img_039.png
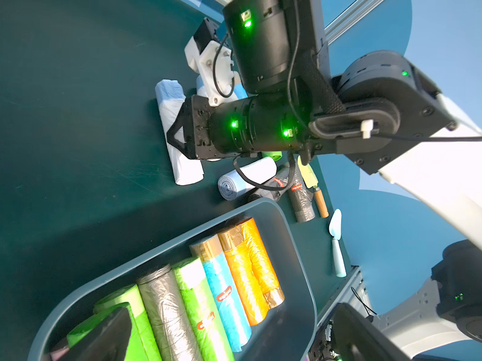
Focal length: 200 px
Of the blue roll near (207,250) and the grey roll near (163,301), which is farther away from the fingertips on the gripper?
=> The blue roll.
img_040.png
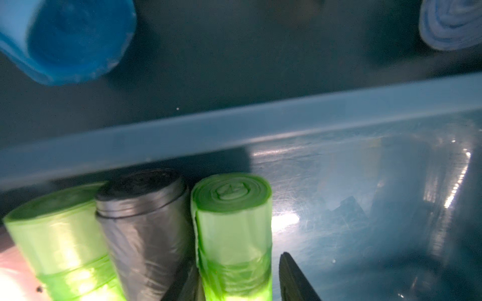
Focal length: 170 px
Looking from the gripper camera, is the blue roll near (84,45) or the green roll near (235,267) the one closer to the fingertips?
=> The green roll.
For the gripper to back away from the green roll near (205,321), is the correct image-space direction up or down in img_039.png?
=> Up.
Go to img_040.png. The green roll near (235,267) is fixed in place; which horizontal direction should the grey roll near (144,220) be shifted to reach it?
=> Right.
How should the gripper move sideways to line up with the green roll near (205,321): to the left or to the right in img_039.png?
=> Left.
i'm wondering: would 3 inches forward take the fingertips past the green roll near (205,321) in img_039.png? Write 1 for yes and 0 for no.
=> 0
